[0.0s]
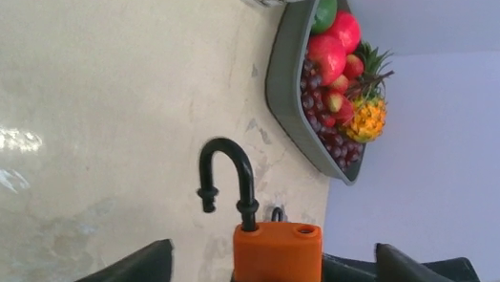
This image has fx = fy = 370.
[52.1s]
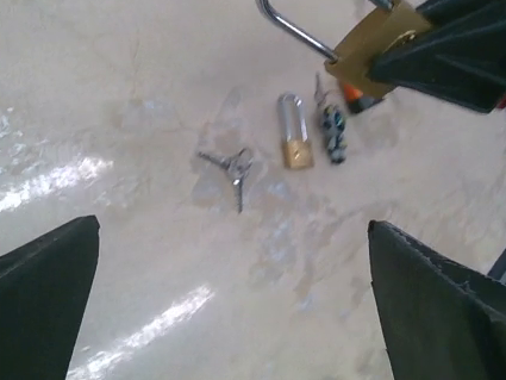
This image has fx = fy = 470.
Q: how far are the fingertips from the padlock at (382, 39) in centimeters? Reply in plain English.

Straight-line range from the fingertips to the padlock at (382, 39): 15.9 cm.

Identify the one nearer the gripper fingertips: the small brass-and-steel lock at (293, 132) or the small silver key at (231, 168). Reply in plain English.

The fingertips lie closer to one of the small brass-and-steel lock at (293, 132) and the small silver key at (231, 168): the small silver key.

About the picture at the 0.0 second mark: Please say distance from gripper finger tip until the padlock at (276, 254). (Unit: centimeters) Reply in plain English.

From the end effector fingertips to the padlock at (276, 254) it is 2.4 cm.

